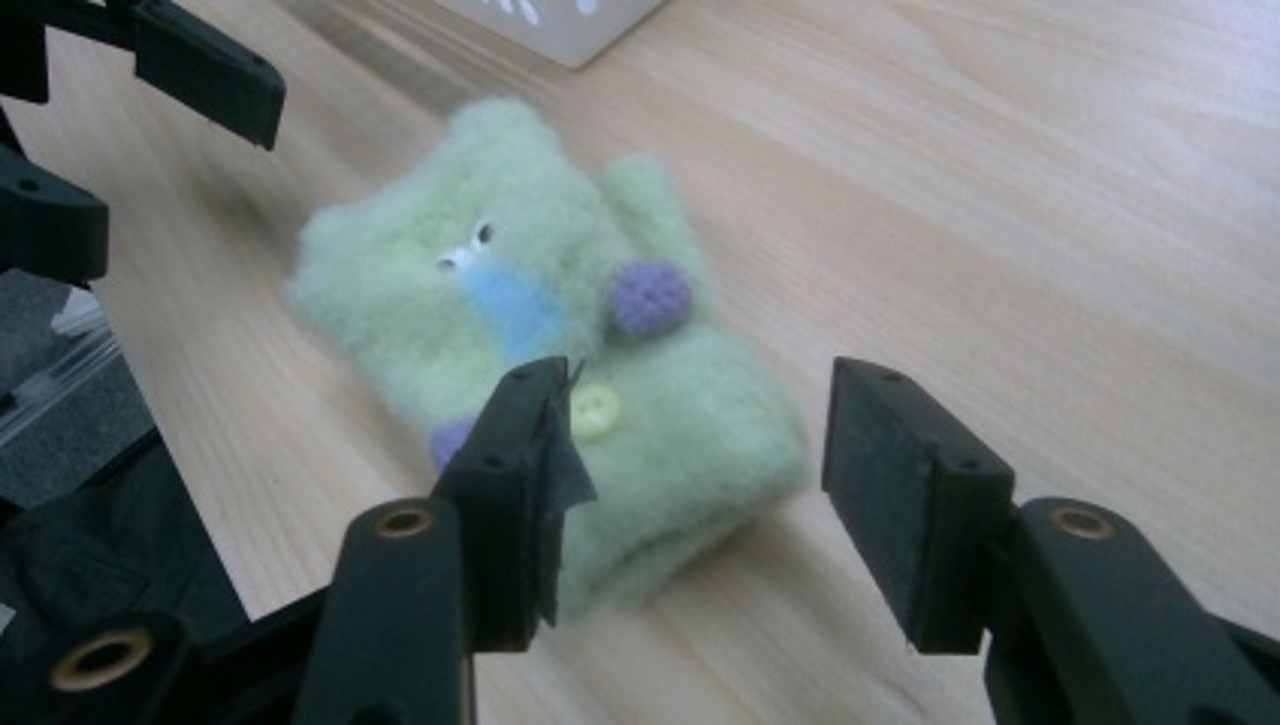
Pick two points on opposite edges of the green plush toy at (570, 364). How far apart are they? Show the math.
True span ≈ 10.6 cm
Edges: (426, 162), (702, 547)
Span in pixels = √((702 - 426)² + (547 - 162)²) = 474 px
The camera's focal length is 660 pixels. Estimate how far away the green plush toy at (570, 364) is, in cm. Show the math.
Distance = focal length × true span / span in pixels = 660 × 10.6 / 474 = 14.8 cm
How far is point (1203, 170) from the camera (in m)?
0.160
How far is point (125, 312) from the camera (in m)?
0.225
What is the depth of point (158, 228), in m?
0.245
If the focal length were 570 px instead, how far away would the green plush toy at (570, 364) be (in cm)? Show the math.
Distance = focal length × true span / span in pixels = 570 × 10.6 / 474 = 12.7 cm
